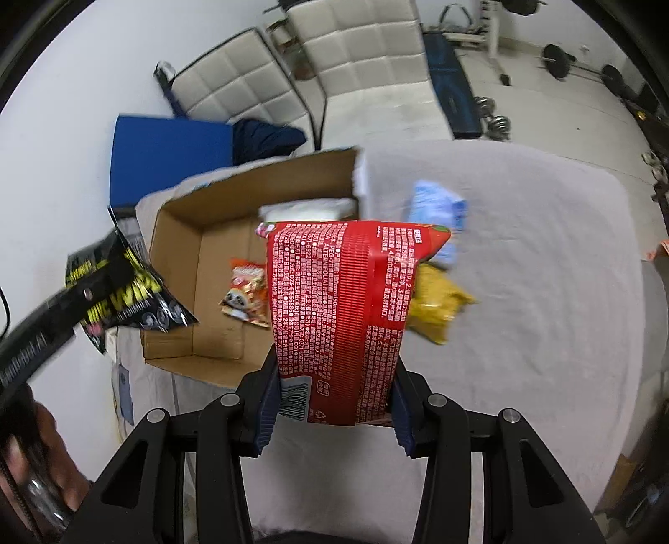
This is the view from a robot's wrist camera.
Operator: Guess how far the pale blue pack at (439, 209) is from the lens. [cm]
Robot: ~27.7 centimeters
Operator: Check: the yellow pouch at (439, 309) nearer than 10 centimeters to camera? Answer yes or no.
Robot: no
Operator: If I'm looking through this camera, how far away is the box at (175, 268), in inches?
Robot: ~15.1 inches
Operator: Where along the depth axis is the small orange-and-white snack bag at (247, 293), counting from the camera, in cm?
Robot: ~33.0 centimeters
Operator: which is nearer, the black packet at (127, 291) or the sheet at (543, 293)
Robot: the black packet
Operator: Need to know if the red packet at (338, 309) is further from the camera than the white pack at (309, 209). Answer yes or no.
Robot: no
